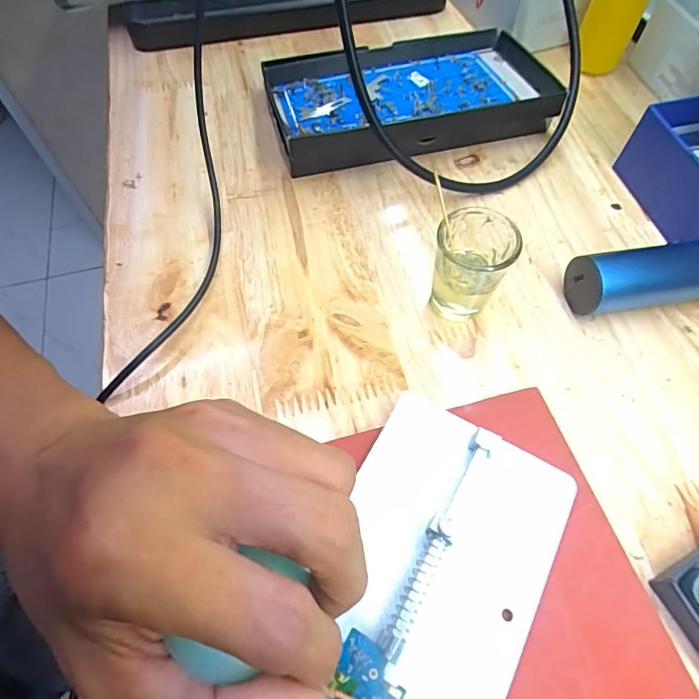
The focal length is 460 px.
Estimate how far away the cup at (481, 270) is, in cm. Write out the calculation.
Endpoints: (470, 206), (470, 317)
Physical size ≈ 5.4 cm
Apparent size = 317 - 206 = 111 px
Depth = focal length · physical size / apparent size = 460 · 5.4 / 111 = 22.4 cm
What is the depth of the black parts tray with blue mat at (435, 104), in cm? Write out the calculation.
Endpoints: (276, 130), (557, 79)
Physical size ≈ 18.8 cm
Apparent size = √((557 - 276)² + (130 - 79)²) = 286 px
Depth = focal length · physical size / apparent size = 460 · 18.8 / 286 = 30.2 cm
